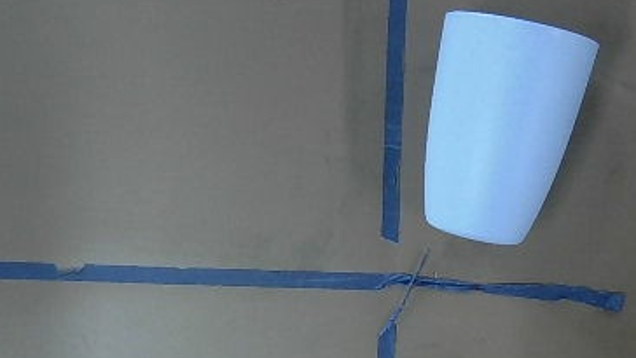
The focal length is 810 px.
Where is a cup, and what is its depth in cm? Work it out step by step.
Position in the image: (512, 75)
Edges: (475, 240), (524, 21)
Apparent span = √((524 - 475)² + (240 - 21)²) = 224 px
Physical span ≈ 10.6 cm
Depth = focal length × physical span / apparent span = 810 × 10.6 / 224 = 38.3 cm
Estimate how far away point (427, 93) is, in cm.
45.5
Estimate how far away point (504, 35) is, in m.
0.381
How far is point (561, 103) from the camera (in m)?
0.394
